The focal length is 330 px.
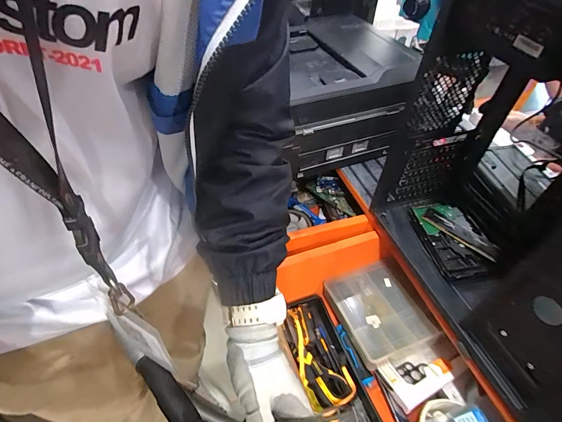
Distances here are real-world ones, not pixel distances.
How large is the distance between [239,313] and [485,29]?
1.334 ft

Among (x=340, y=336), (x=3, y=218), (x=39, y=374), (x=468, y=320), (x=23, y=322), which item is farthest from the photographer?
(x=340, y=336)

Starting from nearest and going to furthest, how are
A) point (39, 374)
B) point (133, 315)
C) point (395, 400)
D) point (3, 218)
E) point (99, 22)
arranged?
point (99, 22)
point (3, 218)
point (133, 315)
point (39, 374)
point (395, 400)

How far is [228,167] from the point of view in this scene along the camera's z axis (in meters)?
0.345

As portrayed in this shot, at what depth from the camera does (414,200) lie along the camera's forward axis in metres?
0.657

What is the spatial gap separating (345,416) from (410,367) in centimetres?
15.1

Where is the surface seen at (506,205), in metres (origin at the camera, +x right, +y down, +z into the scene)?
(0.427, -0.011, 0.631)

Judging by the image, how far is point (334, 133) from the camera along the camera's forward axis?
73.5 centimetres

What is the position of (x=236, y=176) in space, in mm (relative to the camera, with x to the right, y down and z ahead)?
(-46, -35, 345)

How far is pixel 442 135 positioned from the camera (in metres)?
0.542

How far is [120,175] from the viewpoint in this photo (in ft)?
0.877

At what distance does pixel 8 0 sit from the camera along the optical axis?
0.501 feet

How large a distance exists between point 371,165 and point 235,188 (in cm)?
49.5

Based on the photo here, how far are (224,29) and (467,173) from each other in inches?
23.16

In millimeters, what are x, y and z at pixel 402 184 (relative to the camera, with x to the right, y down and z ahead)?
(228, -50, 624)

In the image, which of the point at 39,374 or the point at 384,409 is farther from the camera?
the point at 384,409

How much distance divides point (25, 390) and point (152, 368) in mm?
149

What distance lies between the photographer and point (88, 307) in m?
0.396

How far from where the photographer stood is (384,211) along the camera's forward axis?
24.87 inches

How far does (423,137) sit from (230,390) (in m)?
0.942

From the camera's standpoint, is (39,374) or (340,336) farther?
(340,336)

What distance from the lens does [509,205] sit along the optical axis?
0.628 meters

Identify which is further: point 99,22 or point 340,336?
point 340,336
